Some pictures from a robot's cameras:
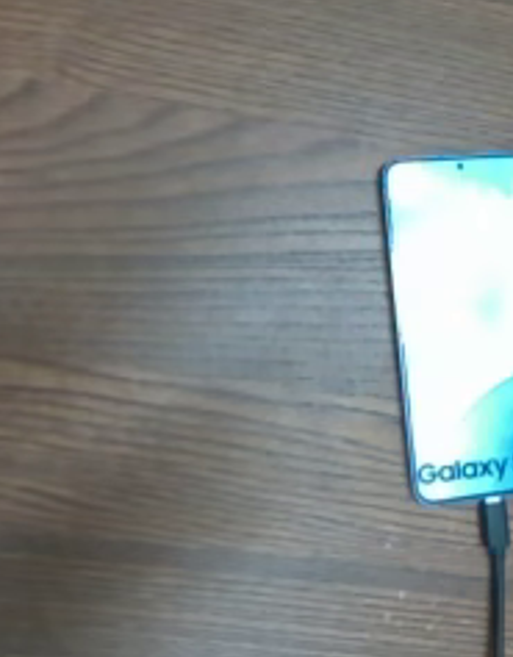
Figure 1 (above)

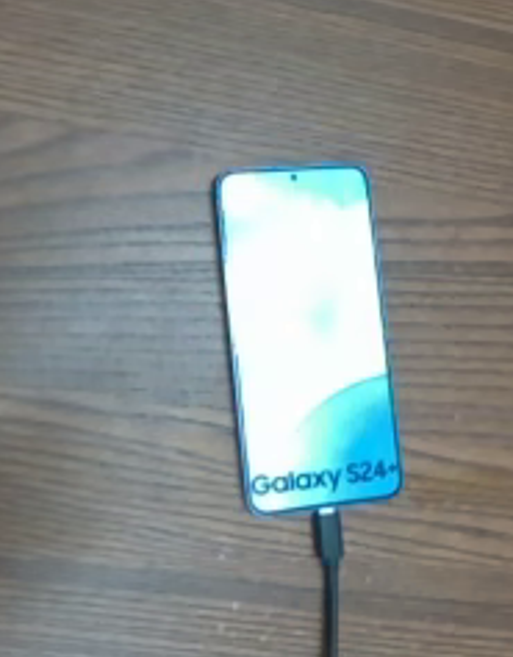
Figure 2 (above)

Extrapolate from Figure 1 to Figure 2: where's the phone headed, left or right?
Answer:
Left.
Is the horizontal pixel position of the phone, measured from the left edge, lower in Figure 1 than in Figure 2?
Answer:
No.
